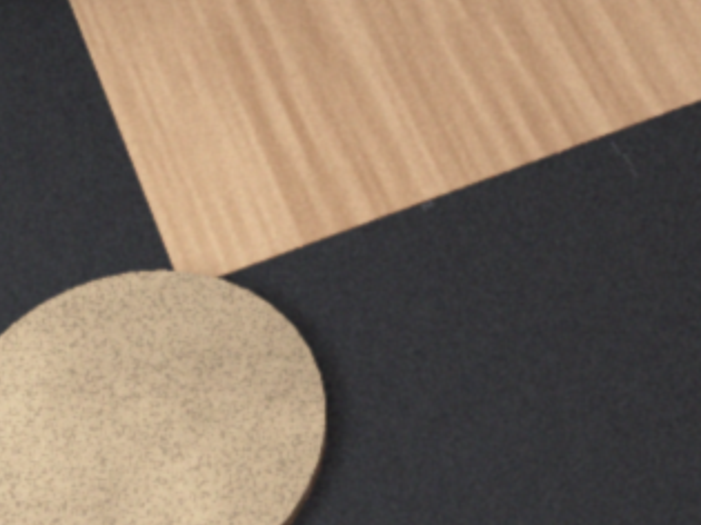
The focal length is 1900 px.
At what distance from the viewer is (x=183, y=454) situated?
46.4cm

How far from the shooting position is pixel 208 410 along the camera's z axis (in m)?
0.470

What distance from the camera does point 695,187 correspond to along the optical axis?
0.496m

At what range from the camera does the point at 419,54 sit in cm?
53.4

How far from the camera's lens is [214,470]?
46.0 centimetres

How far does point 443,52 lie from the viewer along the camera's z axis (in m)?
0.533

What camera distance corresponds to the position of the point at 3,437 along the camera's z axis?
47.3cm

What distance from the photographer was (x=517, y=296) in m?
0.483
